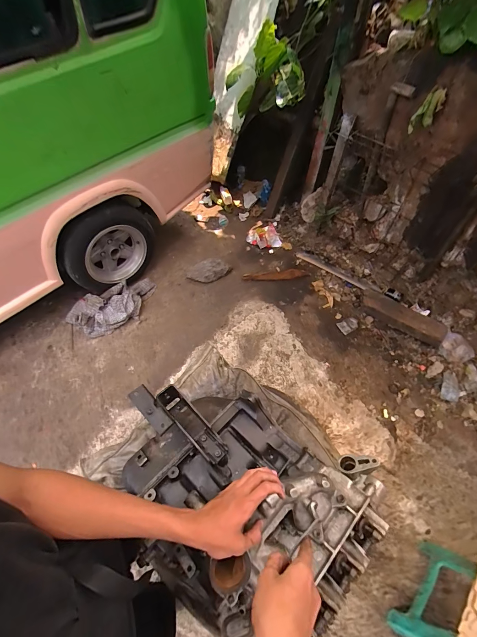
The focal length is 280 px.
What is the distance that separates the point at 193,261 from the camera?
1.805 metres

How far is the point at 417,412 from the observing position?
1.362m

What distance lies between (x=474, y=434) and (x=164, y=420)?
144.8 cm

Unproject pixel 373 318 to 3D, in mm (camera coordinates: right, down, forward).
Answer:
(742, 3, 1598)

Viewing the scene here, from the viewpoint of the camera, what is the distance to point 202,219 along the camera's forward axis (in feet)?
6.690

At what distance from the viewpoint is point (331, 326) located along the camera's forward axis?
162.0 cm

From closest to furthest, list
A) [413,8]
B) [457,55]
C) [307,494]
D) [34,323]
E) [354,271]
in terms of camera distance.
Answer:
1. [307,494]
2. [457,55]
3. [413,8]
4. [34,323]
5. [354,271]

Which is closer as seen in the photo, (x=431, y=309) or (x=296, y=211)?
(x=431, y=309)

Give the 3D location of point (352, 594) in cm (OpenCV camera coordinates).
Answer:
(42.1, 102.5, 104.0)

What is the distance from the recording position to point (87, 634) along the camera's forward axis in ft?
0.994

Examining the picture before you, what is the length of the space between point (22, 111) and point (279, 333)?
1376mm

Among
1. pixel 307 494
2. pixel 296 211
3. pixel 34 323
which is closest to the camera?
pixel 307 494

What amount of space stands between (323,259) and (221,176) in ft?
3.215

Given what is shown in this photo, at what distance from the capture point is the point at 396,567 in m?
1.080

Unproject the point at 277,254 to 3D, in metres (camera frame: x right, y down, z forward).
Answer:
(0.251, -0.415, 1.884)

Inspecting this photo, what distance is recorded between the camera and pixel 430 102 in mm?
1105

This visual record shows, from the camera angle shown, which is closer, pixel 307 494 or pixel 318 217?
pixel 307 494

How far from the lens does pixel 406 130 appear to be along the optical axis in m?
1.246

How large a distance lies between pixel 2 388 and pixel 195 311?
40.53 inches

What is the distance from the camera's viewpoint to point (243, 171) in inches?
85.53

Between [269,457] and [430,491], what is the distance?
3.374 feet

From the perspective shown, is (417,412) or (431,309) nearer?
(417,412)

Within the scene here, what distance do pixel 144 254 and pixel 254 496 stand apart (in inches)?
57.03
